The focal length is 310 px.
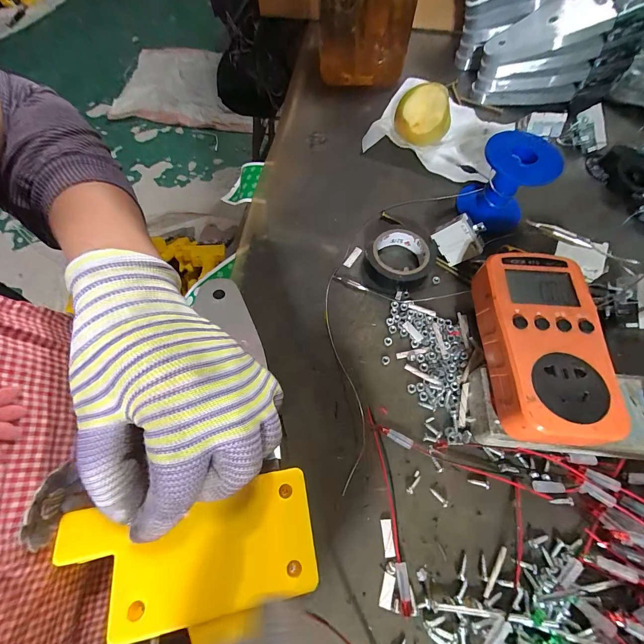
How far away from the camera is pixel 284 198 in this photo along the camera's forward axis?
328mm

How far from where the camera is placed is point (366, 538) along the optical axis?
0.208m

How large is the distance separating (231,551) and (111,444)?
3.27 inches

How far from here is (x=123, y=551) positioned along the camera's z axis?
15.7 cm

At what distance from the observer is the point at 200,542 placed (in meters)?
0.164

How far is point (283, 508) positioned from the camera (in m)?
0.177

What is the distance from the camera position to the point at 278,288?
29.1 cm

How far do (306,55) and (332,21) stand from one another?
0.259 feet

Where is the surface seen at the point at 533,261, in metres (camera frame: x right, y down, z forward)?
(0.154, -0.044, 0.227)

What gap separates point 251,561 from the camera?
0.164 m

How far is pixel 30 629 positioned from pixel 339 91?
0.532 meters

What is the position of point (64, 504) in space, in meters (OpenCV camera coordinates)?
(-0.134, 0.095, 0.162)

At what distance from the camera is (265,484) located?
0.595 ft

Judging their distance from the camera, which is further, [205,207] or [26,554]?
[205,207]

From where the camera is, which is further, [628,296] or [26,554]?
[628,296]

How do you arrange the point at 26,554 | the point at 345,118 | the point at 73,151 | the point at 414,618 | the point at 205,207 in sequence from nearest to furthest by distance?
the point at 26,554
the point at 414,618
the point at 73,151
the point at 345,118
the point at 205,207

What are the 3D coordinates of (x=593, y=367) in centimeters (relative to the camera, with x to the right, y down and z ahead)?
(16.5, 2.8, 19.0)

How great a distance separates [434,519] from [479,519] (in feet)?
0.103

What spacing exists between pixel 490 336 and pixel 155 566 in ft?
0.777

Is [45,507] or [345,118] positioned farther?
[345,118]

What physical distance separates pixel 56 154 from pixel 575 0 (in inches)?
21.69

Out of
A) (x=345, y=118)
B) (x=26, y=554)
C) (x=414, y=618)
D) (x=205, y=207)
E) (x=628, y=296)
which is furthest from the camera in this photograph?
(x=205, y=207)

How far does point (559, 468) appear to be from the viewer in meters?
0.226
